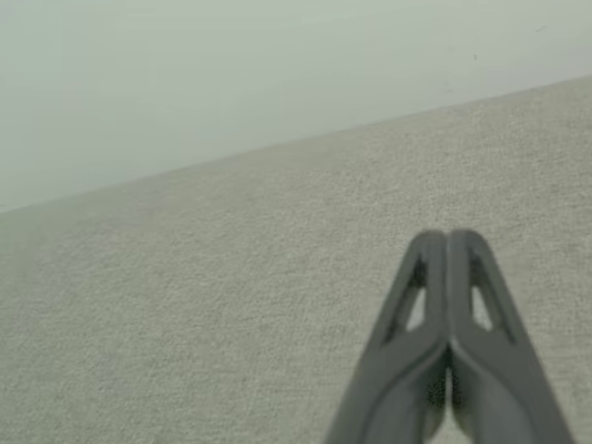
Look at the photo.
How much more remote from the camera is the surface at [523, 10] than the surface at [303, 156]?
Options: 0.8 inches | 4.3 inches | 1.4 inches | 2.5 inches
4.3 inches
camera to the surface at [214, 128] distance pls
Options: 44.7 inches | 14.6 inches | 21.2 inches | 30.8 inches
30.8 inches
What's the distance from my viewpoint to the surface at [249, 242]?
Options: 15.4 inches | 5.1 inches | 26.7 inches | 8.8 inches
15.4 inches
Which is closest to the camera between the surface at [238, 344] and the surface at [252, 39]?
Options: the surface at [252, 39] | the surface at [238, 344]
the surface at [238, 344]
Check whether the distance from the camera to the surface at [290, 200] exceeds 41 inches.
Options: No | Yes
No
How far is it from the surface at [303, 156] over to the surface at [249, 242]?
Options: 2.1 inches | 4.3 inches
4.3 inches
